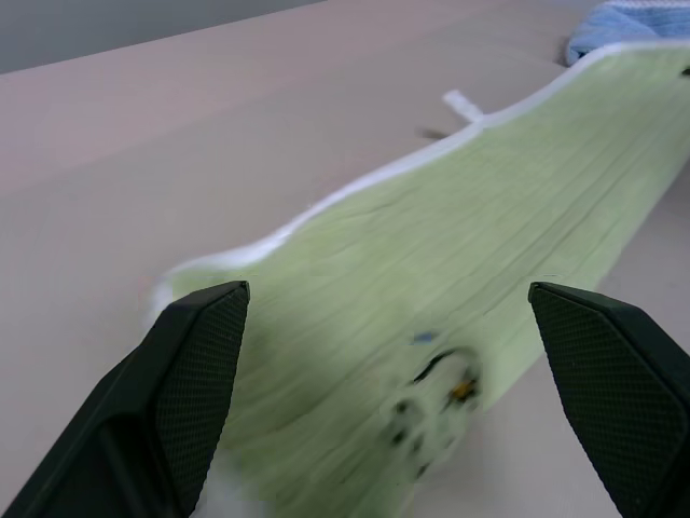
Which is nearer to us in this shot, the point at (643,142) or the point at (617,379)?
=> point at (617,379)
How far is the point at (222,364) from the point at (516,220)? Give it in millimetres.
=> 173
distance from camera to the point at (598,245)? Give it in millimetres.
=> 212
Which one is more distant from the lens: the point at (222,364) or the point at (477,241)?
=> point at (477,241)
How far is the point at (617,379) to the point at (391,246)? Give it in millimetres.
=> 119
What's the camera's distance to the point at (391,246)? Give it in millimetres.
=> 185
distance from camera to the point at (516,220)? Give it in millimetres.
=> 211
